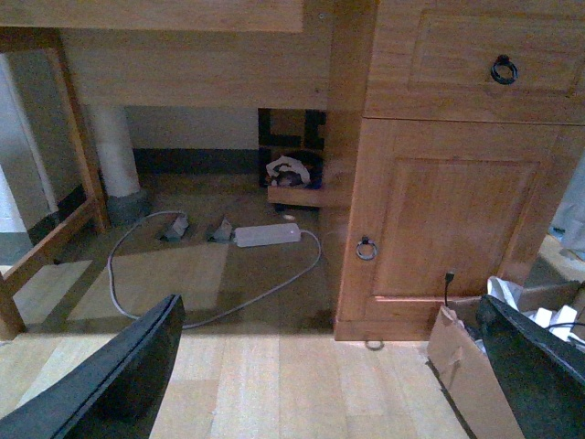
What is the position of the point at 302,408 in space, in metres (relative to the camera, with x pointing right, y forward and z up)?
(0.018, 0.701, -0.357)

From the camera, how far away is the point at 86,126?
3.838 ft

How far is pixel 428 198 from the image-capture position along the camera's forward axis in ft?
2.18

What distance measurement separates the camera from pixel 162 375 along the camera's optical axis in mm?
90

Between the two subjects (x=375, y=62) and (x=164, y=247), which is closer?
(x=375, y=62)

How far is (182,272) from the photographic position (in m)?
1.06

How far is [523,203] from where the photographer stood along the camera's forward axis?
67.8 cm

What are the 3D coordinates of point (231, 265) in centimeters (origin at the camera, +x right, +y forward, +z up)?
(-18.3, 109.0, -12.5)

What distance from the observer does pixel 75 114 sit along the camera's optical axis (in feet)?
3.64

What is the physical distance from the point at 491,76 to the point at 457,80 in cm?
5.2

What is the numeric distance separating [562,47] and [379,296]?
53.4 centimetres

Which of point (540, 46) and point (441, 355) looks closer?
point (540, 46)

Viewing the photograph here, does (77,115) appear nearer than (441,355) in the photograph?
No

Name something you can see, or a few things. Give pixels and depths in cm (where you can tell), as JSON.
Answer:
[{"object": "dark ring handle", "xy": [366, 250]}, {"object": "brown cupboard door", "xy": [448, 220], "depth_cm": 69.2}, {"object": "torn brown cardboard box", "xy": [457, 367], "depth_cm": 69.1}]

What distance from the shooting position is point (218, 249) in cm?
116.3

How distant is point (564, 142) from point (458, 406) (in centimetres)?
51.5

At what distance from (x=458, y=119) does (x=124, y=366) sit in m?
0.63

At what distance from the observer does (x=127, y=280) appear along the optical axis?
40.01 inches
